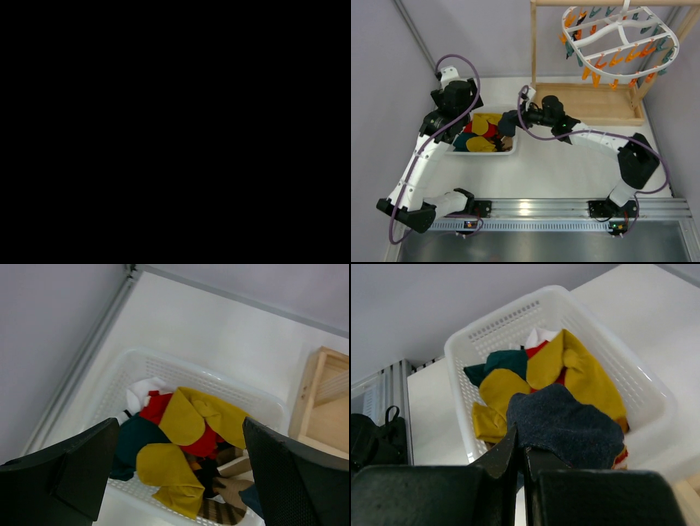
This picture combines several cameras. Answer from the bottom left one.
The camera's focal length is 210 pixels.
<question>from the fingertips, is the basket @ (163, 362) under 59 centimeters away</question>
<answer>Yes</answer>
